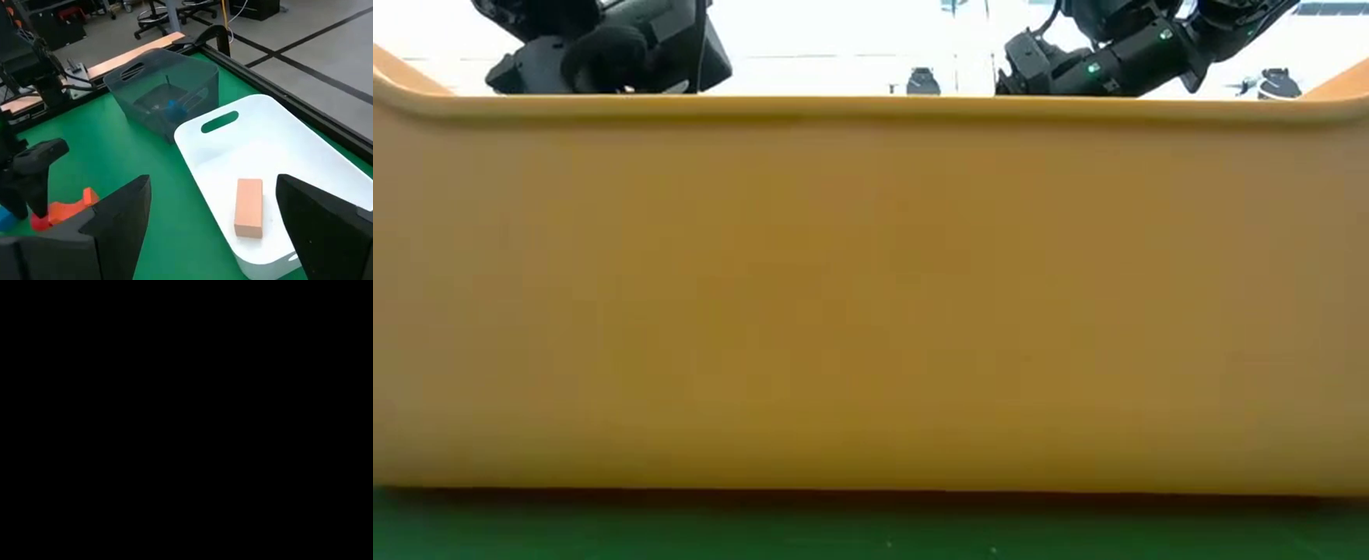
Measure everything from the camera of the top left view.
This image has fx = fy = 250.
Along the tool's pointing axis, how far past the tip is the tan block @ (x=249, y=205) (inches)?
approximately 6 inches
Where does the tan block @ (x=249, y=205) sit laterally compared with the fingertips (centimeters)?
right 6 centimeters
